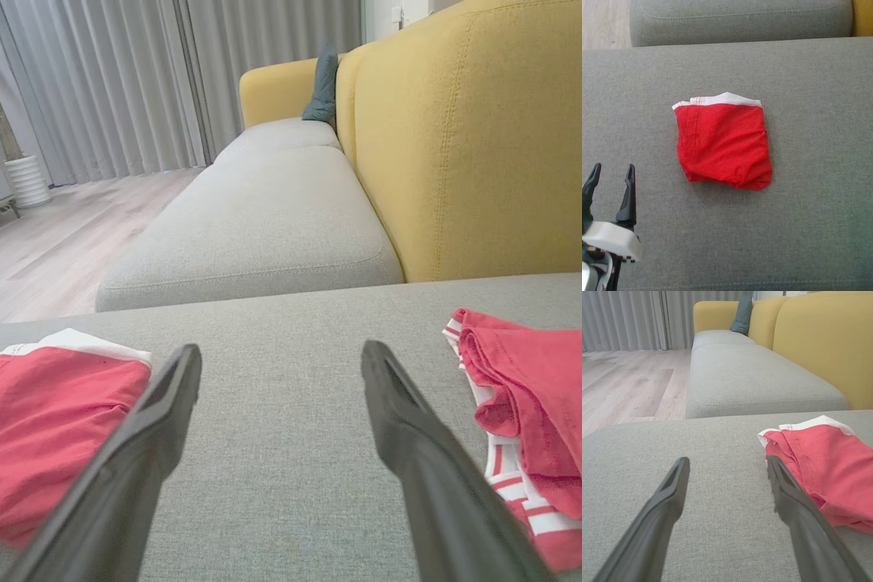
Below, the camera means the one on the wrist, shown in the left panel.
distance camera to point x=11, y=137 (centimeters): 309.5
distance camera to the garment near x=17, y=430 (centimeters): 27.2
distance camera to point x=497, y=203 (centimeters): 54.6
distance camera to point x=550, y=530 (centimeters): 19.6
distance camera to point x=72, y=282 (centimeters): 163.6
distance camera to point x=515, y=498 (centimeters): 21.9
